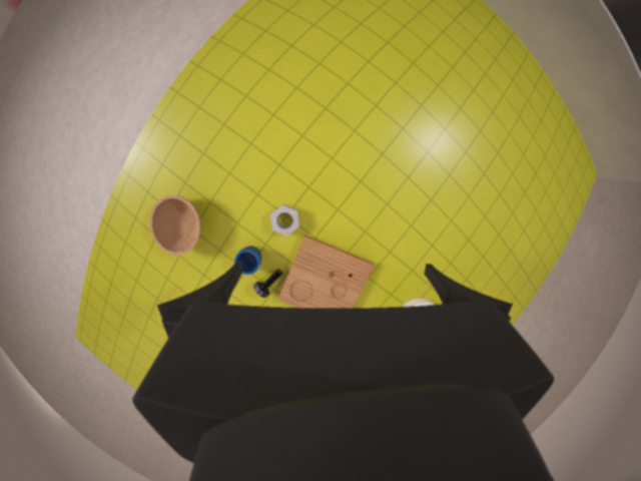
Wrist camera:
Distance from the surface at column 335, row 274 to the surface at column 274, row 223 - 4.7 in
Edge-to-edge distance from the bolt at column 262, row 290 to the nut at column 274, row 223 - 2.2 in
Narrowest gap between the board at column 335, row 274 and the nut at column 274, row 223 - 0.7 in
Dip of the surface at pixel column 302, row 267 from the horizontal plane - 0°
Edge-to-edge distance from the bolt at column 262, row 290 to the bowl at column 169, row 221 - 4.3 in
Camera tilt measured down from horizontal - 76°
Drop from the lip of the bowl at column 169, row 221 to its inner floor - 1.3 in
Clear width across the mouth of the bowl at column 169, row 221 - 3.2 in
